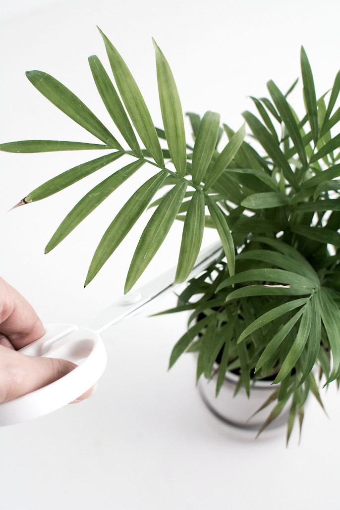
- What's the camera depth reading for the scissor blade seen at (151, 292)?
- Roughly 0.619 m.
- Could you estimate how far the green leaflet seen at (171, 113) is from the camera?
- Roughly 0.521 m.
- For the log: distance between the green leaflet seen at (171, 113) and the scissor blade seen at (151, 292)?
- Roughly 0.162 m.
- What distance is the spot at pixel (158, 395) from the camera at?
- Roughly 0.808 m.
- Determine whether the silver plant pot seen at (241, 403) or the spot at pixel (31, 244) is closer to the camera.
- The silver plant pot seen at (241, 403).
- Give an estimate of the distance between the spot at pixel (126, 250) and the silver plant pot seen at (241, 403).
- Roughly 0.274 m.
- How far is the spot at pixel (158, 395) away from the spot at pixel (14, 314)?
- Roughly 0.279 m.
